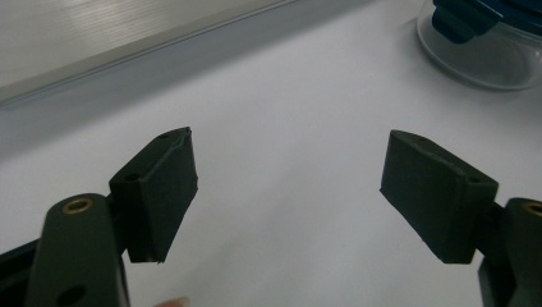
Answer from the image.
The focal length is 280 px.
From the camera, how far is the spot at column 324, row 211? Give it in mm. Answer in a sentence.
The distance from the camera to the spot at column 324, row 211 is 169 millimeters.
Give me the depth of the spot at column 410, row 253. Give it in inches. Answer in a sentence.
In this image, the depth of the spot at column 410, row 253 is roughly 6.3 inches.
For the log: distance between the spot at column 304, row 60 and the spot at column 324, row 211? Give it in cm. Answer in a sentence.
A string stretched from the spot at column 304, row 60 to the spot at column 324, row 211 would measure 13.8 centimeters.
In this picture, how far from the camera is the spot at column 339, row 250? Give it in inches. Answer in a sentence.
The camera sees the spot at column 339, row 250 at a depth of 6.2 inches.
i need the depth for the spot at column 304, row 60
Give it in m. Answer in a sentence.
Along the camera's viewing axis, the spot at column 304, row 60 is 0.243 meters out.
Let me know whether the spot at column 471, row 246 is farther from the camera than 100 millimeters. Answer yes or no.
No
